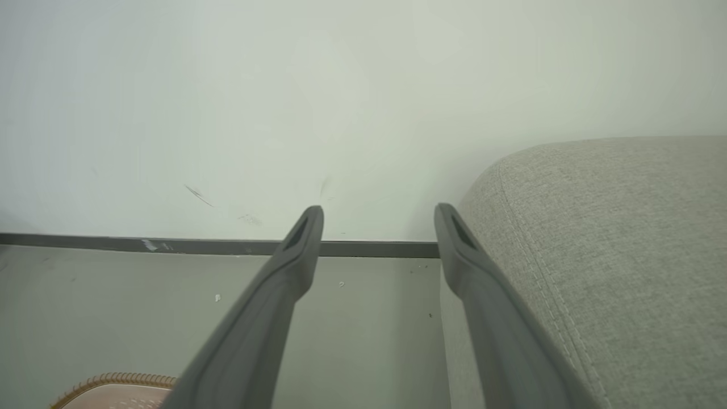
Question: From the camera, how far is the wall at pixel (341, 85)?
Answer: 36.8 cm

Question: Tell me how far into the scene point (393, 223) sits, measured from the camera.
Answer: 52.4 cm

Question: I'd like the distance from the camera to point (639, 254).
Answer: 14.4 cm

